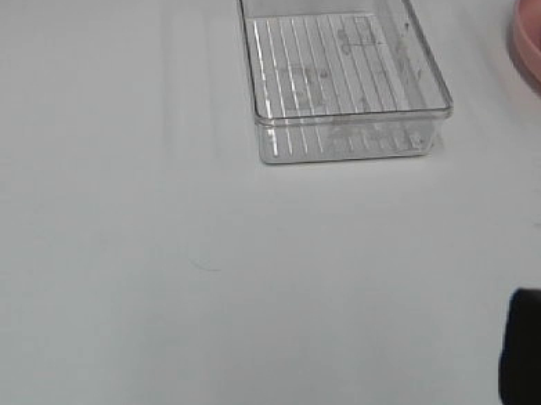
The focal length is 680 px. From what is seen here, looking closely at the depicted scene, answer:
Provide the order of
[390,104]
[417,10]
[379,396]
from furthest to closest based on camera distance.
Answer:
[417,10] → [390,104] → [379,396]

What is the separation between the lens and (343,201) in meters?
0.464

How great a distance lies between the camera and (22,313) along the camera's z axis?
0.399 meters

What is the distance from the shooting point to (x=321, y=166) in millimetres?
482

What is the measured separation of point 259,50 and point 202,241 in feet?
0.657

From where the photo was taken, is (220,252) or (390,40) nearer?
(220,252)

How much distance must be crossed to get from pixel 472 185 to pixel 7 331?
31.3 centimetres

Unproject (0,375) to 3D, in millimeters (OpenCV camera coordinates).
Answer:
(-148, 94, 374)

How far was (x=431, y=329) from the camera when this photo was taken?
1.329ft

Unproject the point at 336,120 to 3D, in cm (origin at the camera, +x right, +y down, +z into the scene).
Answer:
(4.4, -5.4, 45.3)

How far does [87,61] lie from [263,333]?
0.278 metres

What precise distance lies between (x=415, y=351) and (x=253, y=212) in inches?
5.25

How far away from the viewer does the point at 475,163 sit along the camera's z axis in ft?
1.609

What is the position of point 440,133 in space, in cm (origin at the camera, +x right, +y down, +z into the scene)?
(12.5, -5.1, 50.9)

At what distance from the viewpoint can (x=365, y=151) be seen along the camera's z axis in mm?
486

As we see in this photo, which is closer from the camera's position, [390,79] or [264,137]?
[264,137]

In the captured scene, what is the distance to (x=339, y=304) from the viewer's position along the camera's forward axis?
0.413 meters

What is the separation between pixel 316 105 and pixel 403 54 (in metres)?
0.080

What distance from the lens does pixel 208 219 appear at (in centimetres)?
44.9

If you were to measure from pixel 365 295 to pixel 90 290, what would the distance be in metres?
0.165

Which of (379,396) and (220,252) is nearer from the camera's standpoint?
(379,396)

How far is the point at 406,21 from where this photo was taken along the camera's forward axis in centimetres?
52.8

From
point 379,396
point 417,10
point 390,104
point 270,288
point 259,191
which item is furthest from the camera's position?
point 417,10
